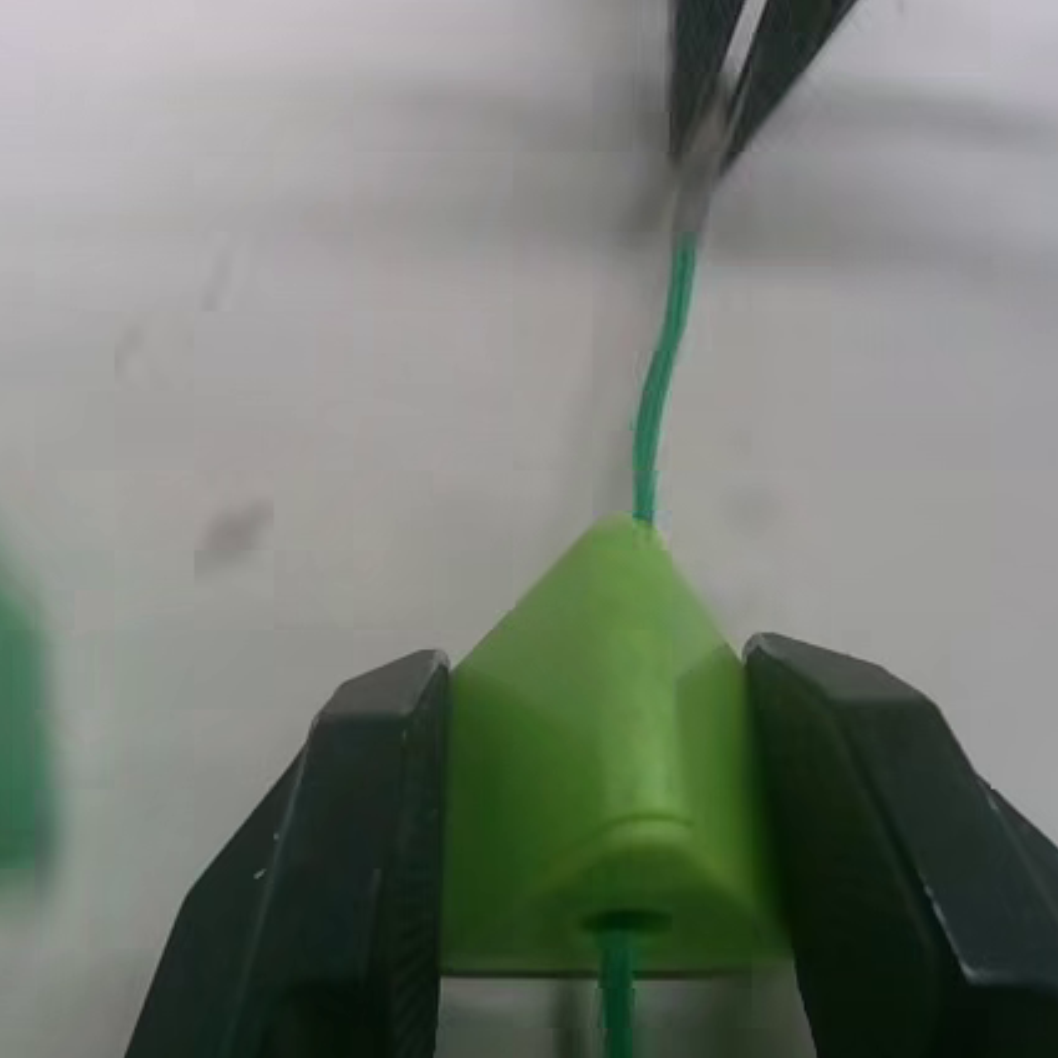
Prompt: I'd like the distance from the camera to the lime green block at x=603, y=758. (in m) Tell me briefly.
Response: In camera coordinates, the lime green block at x=603, y=758 has a depth of 0.073 m.

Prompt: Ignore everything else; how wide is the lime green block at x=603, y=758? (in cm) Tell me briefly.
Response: The width of the lime green block at x=603, y=758 is 2.6 cm.

